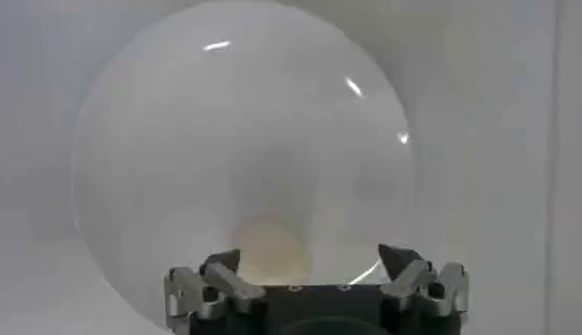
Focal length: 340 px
Q1. Which is at less depth: point [18, 190] or point [444, 28]?
A1. Point [18, 190]

Q2. Relative to point [192, 80], how far back does point [470, 180] sit? No need to be exact.
A2. ~7 centimetres

Q3. depth of point [70, 5]
No need to be exact.
A3. ~30 centimetres

